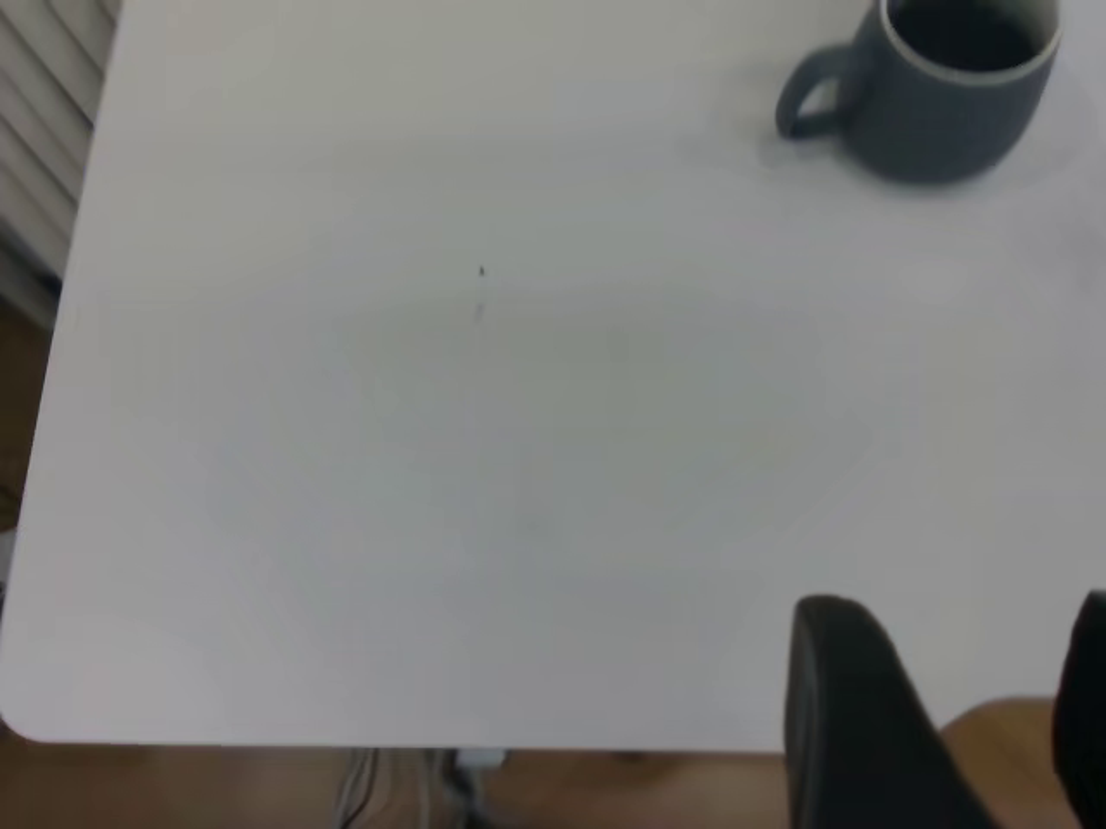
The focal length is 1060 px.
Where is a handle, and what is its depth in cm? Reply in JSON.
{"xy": [832, 61], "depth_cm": 49.3}
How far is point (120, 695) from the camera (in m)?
0.491
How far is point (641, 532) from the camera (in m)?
0.497
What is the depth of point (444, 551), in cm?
50.1
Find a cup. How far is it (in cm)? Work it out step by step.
Location: (942, 78)
Endpoints: (783, 91), (1042, 91)
Span in the image = 1042 - 783 = 259 px
True span ≈ 11.5 cm
Distance from the camera = focal length · true span / span in the image = 1060 · 11.5 / 259 = 47.1 cm
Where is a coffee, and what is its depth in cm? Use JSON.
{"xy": [970, 35], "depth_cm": 50.7}
